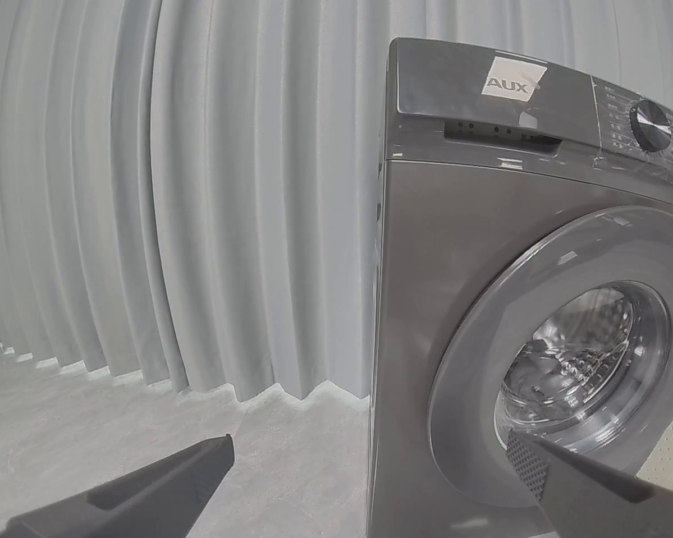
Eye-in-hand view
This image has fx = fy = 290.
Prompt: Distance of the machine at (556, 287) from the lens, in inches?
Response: It's about 10.6 inches away.

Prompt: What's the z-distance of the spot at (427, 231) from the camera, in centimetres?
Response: 27.3 centimetres, roughly.

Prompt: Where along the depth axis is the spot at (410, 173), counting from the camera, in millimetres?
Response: Around 261 millimetres.

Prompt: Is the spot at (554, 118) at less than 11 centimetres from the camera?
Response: No.

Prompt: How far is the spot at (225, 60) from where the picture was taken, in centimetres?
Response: Depth: 69.4 centimetres.

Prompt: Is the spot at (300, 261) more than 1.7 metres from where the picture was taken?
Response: No.

